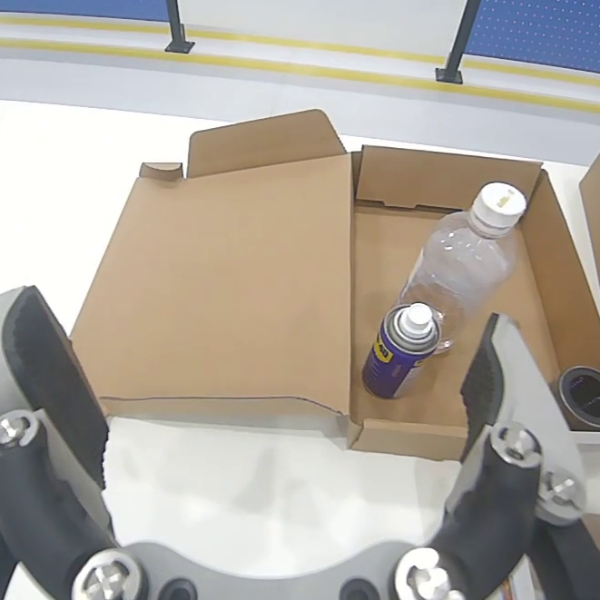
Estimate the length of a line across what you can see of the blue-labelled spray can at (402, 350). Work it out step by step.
Real size ≈ 3.8 cm
Edge pixels: (376, 337), (423, 361)
Size in the image = √((423 − 376)² + (361 − 337)²) = 53 px
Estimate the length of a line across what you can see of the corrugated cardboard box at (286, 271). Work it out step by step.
Real size ≈ 49.4 cm
Edge pixels: (108, 246), (599, 317)
Size in the image = √((599 − 108)² + (317 − 246)²) = 496 px
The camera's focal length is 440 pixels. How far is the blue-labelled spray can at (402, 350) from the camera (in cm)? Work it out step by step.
Distance from the camera = focal length × real size / size in the image = 440 × 3.8 / 53 = 31.5 cm
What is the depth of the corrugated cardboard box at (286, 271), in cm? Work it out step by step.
Distance from the camera = focal length × real size / size in the image = 440 × 49.4 / 496 = 43.8 cm
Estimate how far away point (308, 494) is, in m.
0.351
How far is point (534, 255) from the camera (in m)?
0.479
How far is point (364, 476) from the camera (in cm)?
35.9
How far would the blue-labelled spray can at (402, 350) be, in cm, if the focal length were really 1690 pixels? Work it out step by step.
Distance from the camera = focal length × real size / size in the image = 1690 × 3.8 / 53 = 121.2 cm
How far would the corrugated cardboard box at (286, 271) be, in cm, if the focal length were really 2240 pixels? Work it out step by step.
Distance from the camera = focal length × real size / size in the image = 2240 × 49.4 / 496 = 223.1 cm
